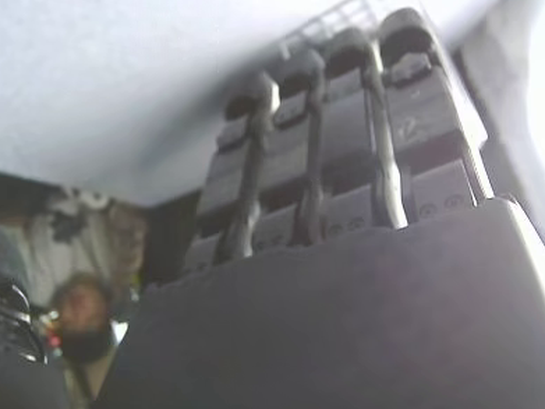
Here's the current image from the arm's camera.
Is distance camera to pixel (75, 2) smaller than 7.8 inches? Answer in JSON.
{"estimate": false}
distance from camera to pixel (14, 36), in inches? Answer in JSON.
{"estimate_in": 10.7}
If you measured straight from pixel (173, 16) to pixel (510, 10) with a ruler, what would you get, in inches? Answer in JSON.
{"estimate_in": 18.6}
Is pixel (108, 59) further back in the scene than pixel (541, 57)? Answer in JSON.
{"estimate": false}
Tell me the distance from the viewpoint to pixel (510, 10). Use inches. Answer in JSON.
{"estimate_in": 23.0}
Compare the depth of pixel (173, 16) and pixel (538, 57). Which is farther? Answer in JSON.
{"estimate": "pixel (538, 57)"}
